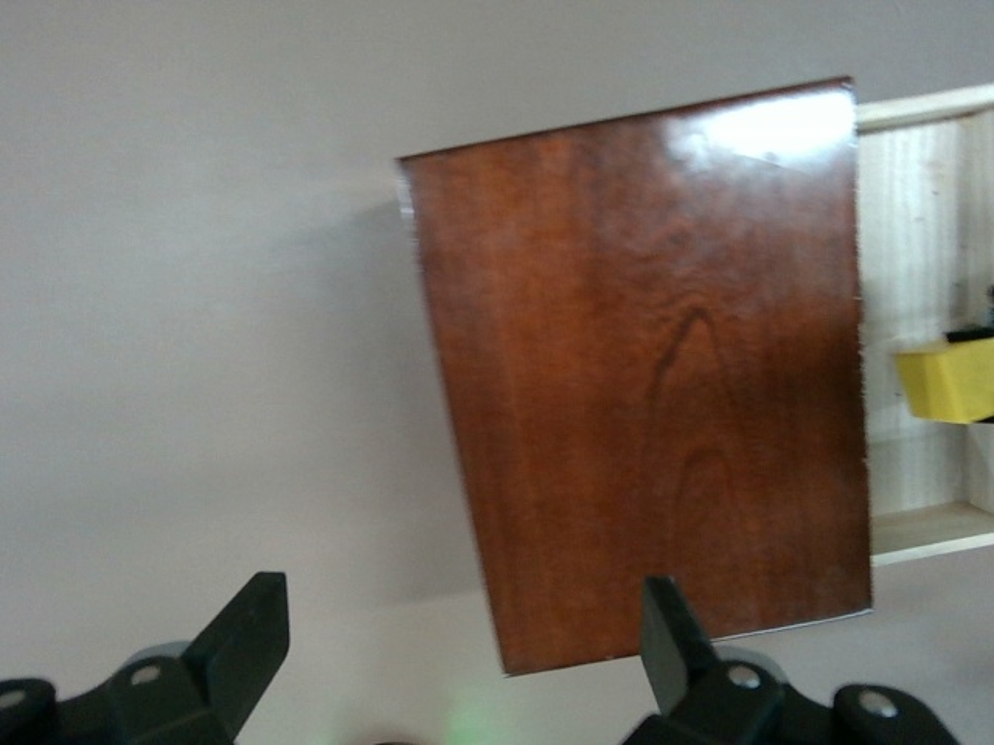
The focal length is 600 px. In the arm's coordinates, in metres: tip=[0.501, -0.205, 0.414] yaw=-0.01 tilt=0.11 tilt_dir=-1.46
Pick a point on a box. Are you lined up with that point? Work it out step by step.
Box: at (651, 374)
Spot straight below the gripper: (480, 414)
Error right in the picture ≈ 0.105 m
Error up in the picture ≈ 0.023 m
Picture right, in the arm's axes = (cos(yaw), sin(yaw)) = (cos(-0.01), sin(-0.01)) = (1.000, -0.010)
Picture up, in the arm's axes = (-sin(yaw), cos(yaw)) = (0.010, 1.000)
Move = error right × picture right + error up × picture up = 0.105 × (1.000, -0.010) + 0.023 × (0.010, 1.000) = (0.105, 0.022) m
New position = tip + move = (0.501, -0.205) + (0.105, 0.022) = (0.606, -0.183) m
Distance to move = √(0.105² + 0.022²) = 0.107 m
Lined up (within 0.02 m)? 0.107 ≥ 0.02, so no
